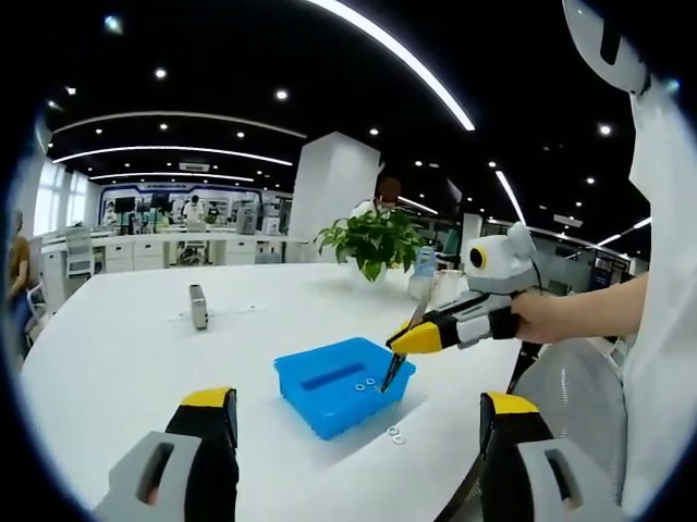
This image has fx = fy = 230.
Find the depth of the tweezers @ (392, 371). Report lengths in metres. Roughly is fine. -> 0.22m
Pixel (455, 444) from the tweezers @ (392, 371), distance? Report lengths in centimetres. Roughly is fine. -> 14cm
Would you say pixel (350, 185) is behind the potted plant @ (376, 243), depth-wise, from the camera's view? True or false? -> true
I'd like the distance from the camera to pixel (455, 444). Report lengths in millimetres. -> 220mm
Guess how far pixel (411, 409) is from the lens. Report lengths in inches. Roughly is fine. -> 11in
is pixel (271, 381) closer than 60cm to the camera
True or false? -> true
